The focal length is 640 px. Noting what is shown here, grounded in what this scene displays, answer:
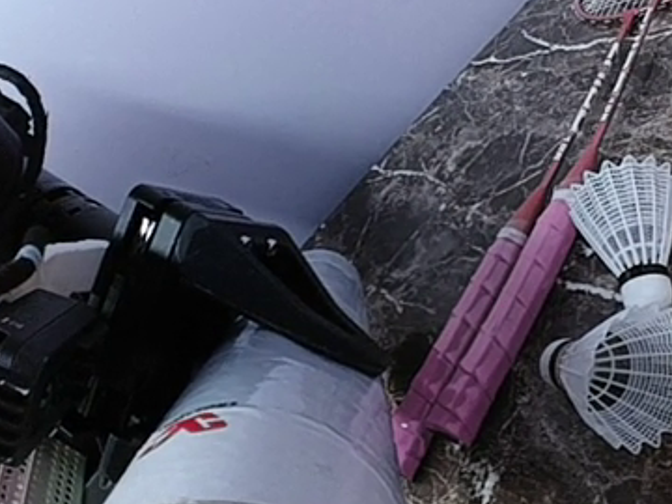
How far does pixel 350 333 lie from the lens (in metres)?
0.195

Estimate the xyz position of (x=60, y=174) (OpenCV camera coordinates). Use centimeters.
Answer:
(-29.9, -8.3, 64.8)

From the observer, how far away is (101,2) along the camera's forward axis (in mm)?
608

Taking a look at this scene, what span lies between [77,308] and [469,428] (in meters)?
0.222

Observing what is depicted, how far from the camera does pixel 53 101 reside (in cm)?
62.3

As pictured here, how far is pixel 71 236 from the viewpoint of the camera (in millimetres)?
229

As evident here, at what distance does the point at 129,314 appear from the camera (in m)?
0.217

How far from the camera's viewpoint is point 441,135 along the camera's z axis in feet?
2.035

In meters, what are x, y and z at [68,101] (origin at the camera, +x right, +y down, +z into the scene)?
(-0.286, -0.157, 0.628)

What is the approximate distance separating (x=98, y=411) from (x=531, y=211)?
291mm

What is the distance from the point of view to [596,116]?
1.439ft

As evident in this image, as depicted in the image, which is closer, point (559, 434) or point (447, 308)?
point (559, 434)

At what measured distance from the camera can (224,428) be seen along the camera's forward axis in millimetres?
120

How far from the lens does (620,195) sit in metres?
0.297

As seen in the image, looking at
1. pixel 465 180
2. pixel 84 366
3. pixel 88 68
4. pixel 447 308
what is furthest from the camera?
pixel 88 68

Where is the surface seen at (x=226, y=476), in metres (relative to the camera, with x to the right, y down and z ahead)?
(-0.018, 0.036, 0.099)

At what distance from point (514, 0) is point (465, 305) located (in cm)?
50.4

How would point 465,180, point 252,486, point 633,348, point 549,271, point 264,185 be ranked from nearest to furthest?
1. point 252,486
2. point 633,348
3. point 549,271
4. point 465,180
5. point 264,185

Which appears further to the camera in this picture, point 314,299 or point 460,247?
point 460,247

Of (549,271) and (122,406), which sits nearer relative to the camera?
(122,406)

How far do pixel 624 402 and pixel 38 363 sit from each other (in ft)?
0.819

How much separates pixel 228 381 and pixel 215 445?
42mm

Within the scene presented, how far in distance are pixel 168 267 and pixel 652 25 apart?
0.438m
